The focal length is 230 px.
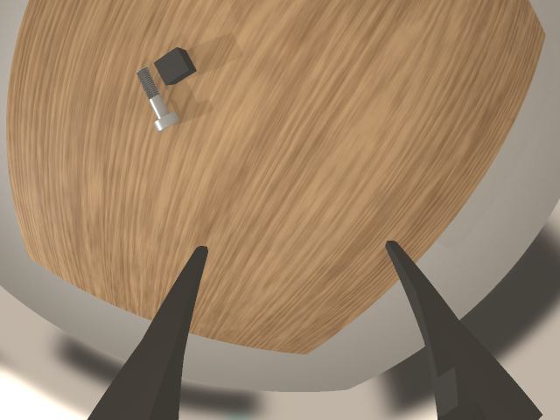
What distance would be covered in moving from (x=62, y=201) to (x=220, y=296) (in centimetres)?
37.4

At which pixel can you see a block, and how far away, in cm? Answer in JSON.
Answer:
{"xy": [175, 66], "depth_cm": 19.4}

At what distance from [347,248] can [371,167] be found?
6.05 inches

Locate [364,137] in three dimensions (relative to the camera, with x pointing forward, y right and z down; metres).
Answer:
(0.286, 0.114, -0.098)

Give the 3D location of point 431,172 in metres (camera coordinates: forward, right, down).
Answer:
(0.320, 0.253, -0.062)

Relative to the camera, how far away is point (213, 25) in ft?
0.647

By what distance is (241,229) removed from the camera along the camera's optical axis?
0.350 meters

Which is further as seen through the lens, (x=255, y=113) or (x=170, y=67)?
(x=255, y=113)

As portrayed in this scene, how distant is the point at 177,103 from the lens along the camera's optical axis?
24.3cm

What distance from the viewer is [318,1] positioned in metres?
0.188

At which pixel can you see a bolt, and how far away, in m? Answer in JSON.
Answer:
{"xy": [156, 101], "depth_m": 0.219}

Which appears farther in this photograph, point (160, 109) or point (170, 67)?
point (160, 109)

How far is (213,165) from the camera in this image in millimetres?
292

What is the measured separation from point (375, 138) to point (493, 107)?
0.891ft

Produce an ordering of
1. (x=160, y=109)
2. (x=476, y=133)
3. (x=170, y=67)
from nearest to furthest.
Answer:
(x=170, y=67), (x=160, y=109), (x=476, y=133)

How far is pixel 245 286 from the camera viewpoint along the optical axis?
423 mm

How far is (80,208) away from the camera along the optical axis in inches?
11.96

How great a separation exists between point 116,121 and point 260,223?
0.262 metres

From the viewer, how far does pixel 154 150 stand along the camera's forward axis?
0.892ft
